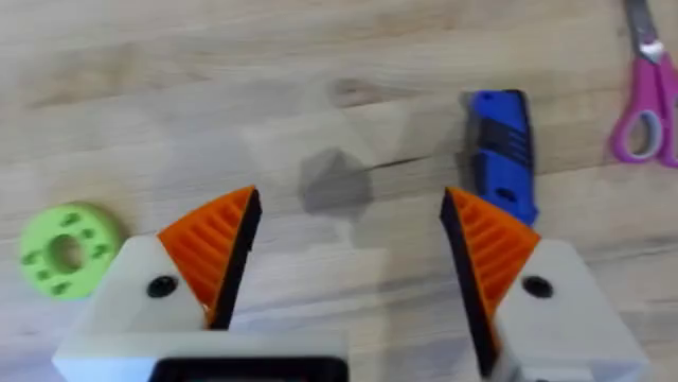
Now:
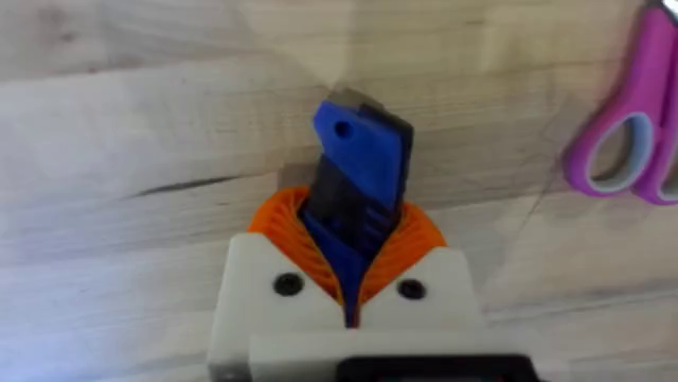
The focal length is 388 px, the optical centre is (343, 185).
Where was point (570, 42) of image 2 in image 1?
[599, 78]
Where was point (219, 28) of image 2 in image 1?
[417, 81]
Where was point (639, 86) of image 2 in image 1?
[644, 97]
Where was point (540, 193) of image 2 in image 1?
[600, 165]
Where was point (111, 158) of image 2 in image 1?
[357, 149]
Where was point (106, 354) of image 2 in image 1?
[335, 278]
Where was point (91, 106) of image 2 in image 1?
[352, 122]
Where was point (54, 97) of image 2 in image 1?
[335, 118]
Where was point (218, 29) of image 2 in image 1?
[417, 82]
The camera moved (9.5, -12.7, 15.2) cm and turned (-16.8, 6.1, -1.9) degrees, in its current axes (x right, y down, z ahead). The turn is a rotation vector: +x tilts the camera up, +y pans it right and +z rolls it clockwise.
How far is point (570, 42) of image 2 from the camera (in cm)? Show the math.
Same point in image 1: (599, 78)
Lens distortion: small
Corrected for the turn = (599, 78) rotated by (16.8, -6.1, 1.9) degrees = (577, -38)
Parallax in y = -38 - 42 = -80 px
Pixels from centre = -38 - 185 = -223 px
Depth = (focal length × move down - pixels from centre × move ahead) / parallax = (388 × (-12.7) - (-223) × 15.2) / (-80) = (-4927.6 - (-3389.6)) / (-80) = -1538 / (-80) = 19.2 cm
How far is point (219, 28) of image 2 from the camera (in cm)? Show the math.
Same point in image 1: (417, 81)
Lens distortion: small
Corrected for the turn = (417, 81) rotated by (16.8, -6.1, 1.9) degrees = (387, -50)
Parallax in x = 387 - 219 = 168 px
Pixels from centre = 387 - 343 = 44 px
Depth = (focal length × move right - pixels from centre × move ahead) / parallax = (388 × 9.5 - 44 × 15.2) / 168 = (3686 - 668.8) / 168 = 3017.2 / 168 = 18.0 cm
